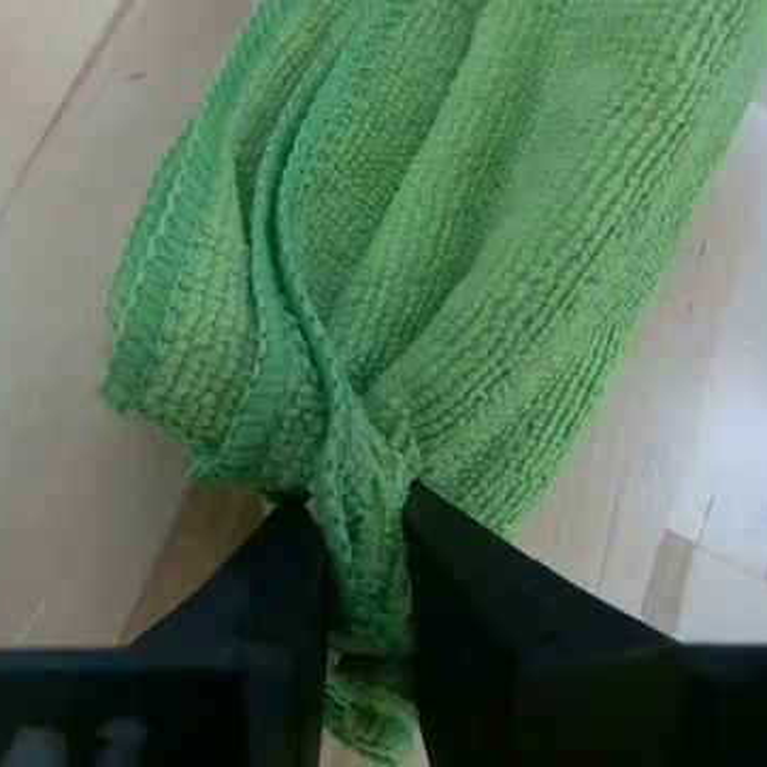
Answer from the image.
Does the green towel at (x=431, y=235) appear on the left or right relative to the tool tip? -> Right
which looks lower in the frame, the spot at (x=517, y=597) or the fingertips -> The spot at (x=517, y=597)
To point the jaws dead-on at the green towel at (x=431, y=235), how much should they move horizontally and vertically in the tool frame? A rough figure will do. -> Right: 0.01 m, then up: 0.04 m
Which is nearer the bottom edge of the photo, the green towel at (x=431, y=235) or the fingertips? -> The fingertips
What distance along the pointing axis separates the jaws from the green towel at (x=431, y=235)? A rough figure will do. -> 0.02 m
